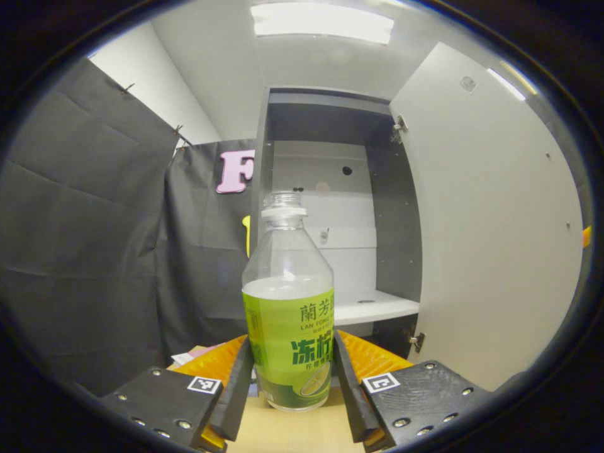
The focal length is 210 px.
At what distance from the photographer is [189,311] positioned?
822 millimetres

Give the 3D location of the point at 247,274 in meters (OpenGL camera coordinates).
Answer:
(-0.033, -0.033, -0.116)

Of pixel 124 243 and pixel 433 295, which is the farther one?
pixel 124 243

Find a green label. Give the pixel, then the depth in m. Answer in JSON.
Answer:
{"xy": [289, 315], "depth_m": 0.097}

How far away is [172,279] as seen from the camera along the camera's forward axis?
852mm

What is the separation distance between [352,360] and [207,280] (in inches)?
37.86

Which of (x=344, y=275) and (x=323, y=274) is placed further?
(x=344, y=275)

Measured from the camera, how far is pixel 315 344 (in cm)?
10.0

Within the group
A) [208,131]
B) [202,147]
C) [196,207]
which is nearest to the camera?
[196,207]

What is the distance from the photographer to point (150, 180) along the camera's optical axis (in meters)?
0.89

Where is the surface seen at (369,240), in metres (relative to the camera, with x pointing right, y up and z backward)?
(0.239, -0.057, -0.685)

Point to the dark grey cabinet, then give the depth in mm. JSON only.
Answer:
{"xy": [325, 125], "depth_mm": 594}

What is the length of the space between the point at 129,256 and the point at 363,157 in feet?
3.87

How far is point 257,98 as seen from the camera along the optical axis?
84.35 inches

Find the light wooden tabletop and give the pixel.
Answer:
(289, 431)

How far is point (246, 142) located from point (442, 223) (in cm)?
128.1

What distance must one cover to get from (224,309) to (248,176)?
2.812 feet

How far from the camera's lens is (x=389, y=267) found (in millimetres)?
574

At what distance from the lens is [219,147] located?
119.2 cm

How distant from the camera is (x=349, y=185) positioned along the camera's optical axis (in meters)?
0.72
